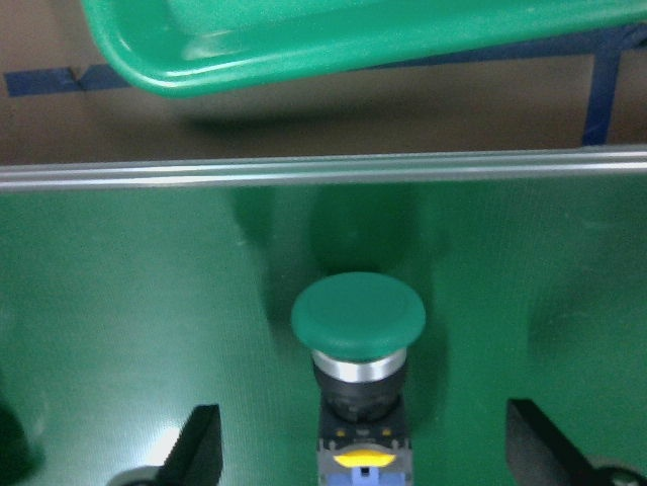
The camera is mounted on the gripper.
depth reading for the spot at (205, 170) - 14.9 cm.
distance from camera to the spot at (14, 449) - 18.6 cm.
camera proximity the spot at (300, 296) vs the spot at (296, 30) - The spot at (300, 296).
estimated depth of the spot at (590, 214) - 14.1 cm.
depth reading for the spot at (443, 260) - 14.9 cm.
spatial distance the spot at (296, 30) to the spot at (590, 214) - 12.0 cm.
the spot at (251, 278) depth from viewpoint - 15.4 cm.
